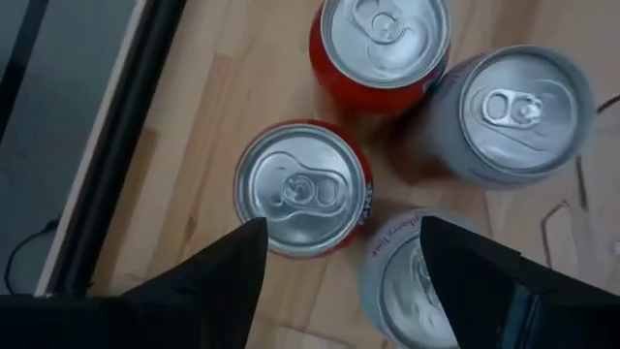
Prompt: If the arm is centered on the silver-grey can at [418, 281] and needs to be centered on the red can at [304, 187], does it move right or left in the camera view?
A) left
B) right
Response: A) left

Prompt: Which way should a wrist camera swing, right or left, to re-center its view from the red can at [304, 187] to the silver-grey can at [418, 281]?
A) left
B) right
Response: B) right

